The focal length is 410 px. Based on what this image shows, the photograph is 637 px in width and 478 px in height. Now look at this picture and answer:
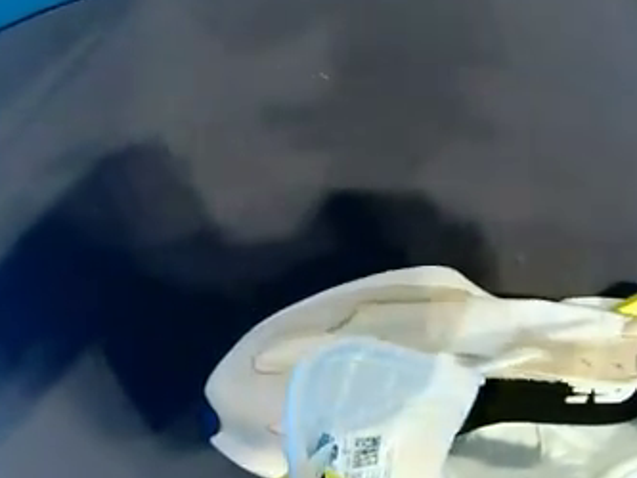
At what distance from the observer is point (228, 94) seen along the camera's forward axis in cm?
22.5

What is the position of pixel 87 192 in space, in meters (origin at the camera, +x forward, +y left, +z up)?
(0.222, 0.142, 0.035)

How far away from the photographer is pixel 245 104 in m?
0.22

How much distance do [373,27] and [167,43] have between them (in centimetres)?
12.7

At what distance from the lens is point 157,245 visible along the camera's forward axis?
0.22 metres

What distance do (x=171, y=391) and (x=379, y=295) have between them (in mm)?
135

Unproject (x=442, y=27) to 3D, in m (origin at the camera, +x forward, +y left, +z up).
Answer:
(0.227, -0.078, 0.139)

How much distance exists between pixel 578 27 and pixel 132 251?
1.135 feet

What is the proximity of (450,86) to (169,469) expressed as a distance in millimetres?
296

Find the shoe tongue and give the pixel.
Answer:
(364, 406)

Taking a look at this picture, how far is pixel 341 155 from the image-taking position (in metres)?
0.22

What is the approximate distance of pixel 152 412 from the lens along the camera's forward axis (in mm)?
217

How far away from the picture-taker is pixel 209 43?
226 mm

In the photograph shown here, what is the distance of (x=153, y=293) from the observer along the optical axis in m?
0.22

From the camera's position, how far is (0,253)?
221mm
